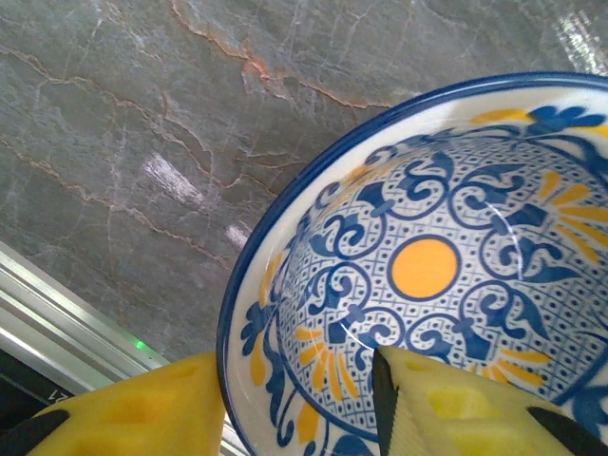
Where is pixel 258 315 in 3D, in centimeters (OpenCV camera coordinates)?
(-1.0, 2.1, 9.1)

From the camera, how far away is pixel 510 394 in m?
0.07

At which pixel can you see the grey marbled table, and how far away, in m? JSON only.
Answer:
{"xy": [142, 142], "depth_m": 0.136}

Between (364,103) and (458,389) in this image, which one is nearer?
(458,389)

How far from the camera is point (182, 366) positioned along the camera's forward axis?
81 mm

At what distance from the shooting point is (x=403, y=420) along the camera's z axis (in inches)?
2.55

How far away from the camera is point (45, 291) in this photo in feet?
0.53

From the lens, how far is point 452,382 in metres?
0.07

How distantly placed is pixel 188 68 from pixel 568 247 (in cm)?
13.4

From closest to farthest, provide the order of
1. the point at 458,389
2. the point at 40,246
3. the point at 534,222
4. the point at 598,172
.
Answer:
the point at 458,389 < the point at 598,172 < the point at 534,222 < the point at 40,246

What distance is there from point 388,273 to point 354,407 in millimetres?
45

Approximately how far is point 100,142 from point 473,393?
140mm

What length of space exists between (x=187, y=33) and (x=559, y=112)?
0.11 metres

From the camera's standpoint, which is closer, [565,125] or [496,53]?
[565,125]

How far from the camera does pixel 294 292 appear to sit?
4.58 inches

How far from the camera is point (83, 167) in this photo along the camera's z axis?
0.458ft

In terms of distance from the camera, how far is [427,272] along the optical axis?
12.8cm

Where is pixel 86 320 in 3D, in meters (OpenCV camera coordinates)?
(-0.095, 0.041, 0.165)
